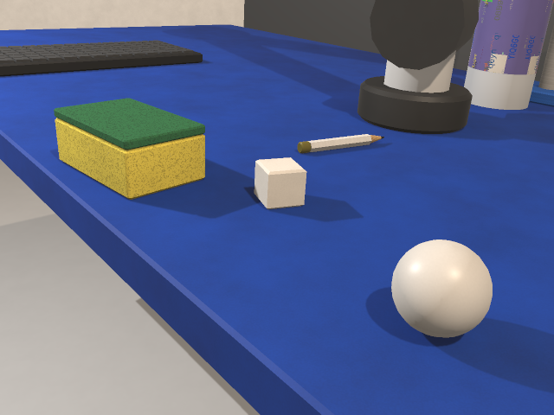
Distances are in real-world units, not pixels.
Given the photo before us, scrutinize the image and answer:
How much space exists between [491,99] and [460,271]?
47.8 cm

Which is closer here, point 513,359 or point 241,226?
point 513,359

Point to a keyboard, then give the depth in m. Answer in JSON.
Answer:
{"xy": [92, 56], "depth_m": 0.714}

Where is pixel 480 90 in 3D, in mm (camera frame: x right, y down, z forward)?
(236, -136, 630)

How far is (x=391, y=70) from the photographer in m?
0.525

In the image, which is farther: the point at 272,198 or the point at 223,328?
the point at 272,198

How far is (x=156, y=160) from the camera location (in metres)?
0.340

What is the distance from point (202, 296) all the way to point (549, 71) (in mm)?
597

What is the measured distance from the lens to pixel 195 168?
1.197 feet

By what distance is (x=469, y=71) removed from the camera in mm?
643

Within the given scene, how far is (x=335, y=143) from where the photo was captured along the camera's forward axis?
449mm

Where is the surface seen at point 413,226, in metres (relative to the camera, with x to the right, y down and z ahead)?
(0.081, 0.011, 0.325)

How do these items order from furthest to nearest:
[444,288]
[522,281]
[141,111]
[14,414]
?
[14,414] → [141,111] → [522,281] → [444,288]

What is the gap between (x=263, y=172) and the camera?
33.2 cm

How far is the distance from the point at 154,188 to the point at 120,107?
3.20 inches

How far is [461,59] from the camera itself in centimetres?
92.5

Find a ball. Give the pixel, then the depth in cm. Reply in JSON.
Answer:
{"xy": [441, 288], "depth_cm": 20.6}

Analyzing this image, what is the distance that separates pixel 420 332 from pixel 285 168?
0.140 meters

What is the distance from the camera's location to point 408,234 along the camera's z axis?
0.314 m
